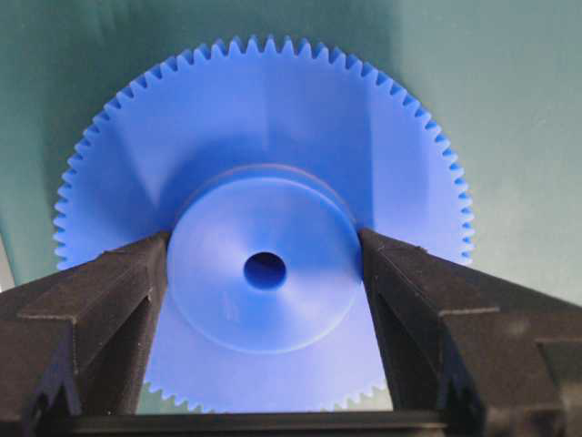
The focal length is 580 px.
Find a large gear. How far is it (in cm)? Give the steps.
Pixel: (273, 137)
Endpoints: (57, 228), (471, 220)
Size in pixels = √((471 - 57)² + (228 - 220)²) = 414 px
Physical size ≈ 12.4 cm
Depth = focal length × physical size / size in pixels = 580 × 12.4 / 414 = 17.4 cm
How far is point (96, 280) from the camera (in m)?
0.12
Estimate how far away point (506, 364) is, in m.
0.09
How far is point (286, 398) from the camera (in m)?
0.19
